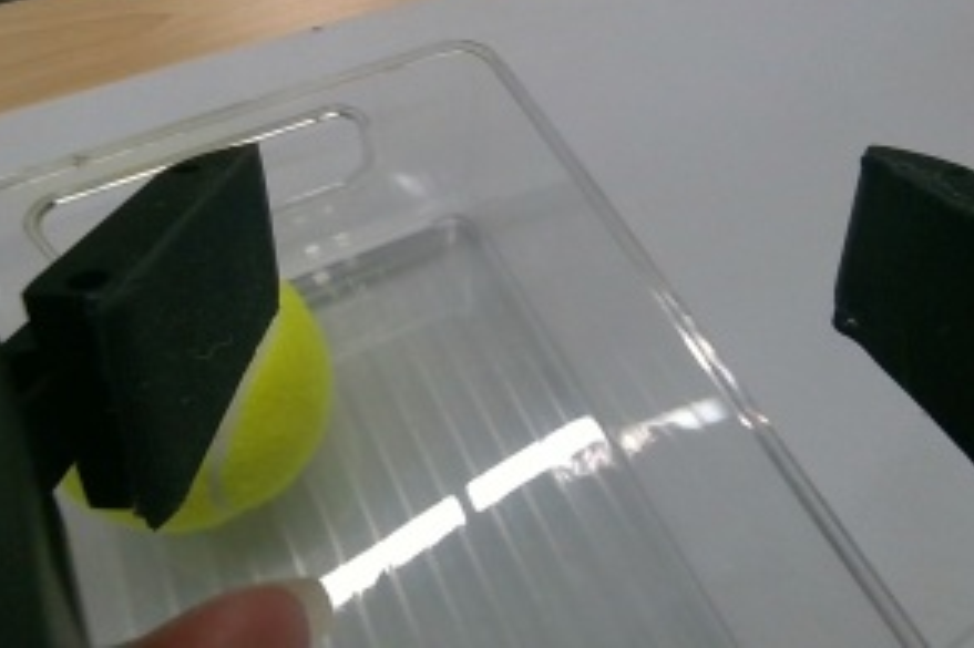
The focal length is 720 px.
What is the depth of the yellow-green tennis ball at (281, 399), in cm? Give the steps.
Physical size ≈ 4.9 cm
Edge pixels: (222, 522), (317, 325)
Size in pixels = √((317 - 222)² + (522 - 325)²) = 219 px
Distance from the camera = focal length × physical size / size in pixels = 720 × 4.9 / 219 = 16.1 cm
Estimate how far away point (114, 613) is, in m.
0.178
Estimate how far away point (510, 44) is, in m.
0.307
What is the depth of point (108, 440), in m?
0.070
